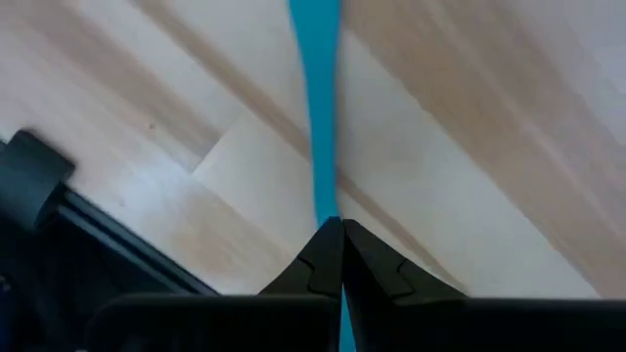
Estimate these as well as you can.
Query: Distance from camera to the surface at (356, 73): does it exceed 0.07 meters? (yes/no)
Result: yes
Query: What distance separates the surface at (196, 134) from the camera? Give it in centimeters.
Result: 12.6 centimeters
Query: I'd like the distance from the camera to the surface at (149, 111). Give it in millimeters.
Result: 125 millimeters
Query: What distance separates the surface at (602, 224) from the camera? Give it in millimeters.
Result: 116 millimeters
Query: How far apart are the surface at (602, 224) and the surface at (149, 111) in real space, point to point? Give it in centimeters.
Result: 17.6 centimeters
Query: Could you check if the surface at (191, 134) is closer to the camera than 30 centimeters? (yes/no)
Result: yes
